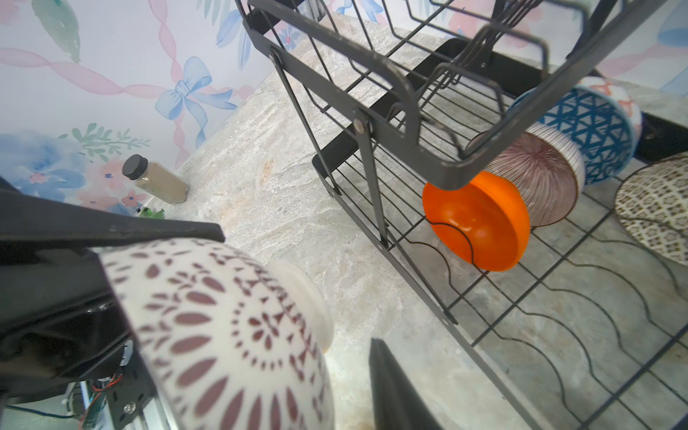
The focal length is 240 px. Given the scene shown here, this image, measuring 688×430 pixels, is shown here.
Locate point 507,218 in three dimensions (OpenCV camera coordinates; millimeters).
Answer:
(154, 2, 203)

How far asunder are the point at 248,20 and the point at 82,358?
0.712 ft

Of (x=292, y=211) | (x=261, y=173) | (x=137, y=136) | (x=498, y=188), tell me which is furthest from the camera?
(x=137, y=136)

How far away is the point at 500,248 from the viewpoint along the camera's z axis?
240 millimetres

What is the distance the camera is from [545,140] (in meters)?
0.211

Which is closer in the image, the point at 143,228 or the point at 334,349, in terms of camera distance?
the point at 143,228

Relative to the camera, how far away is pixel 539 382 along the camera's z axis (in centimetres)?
24.0

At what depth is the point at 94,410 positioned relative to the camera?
368 millimetres

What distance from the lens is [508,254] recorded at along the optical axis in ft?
0.747

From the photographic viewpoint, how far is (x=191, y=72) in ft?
1.747

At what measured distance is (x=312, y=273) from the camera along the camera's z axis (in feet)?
1.175

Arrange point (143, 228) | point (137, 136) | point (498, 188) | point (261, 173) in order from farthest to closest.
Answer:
1. point (137, 136)
2. point (261, 173)
3. point (498, 188)
4. point (143, 228)

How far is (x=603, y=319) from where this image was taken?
24.3cm

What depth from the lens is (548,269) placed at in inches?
10.67

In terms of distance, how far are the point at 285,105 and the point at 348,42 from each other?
0.469 meters

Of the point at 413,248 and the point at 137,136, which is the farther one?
the point at 137,136

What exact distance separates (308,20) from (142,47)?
0.540 m

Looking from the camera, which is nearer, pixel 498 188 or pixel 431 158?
pixel 431 158

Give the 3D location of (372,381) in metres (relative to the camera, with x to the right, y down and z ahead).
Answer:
(0.013, 0.045, 0.069)

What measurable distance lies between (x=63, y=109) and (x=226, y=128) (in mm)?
269

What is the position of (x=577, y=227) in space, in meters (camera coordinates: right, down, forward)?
(0.272, 0.012, 0.261)

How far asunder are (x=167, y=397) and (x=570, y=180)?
31.1cm

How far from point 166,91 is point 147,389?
523 mm
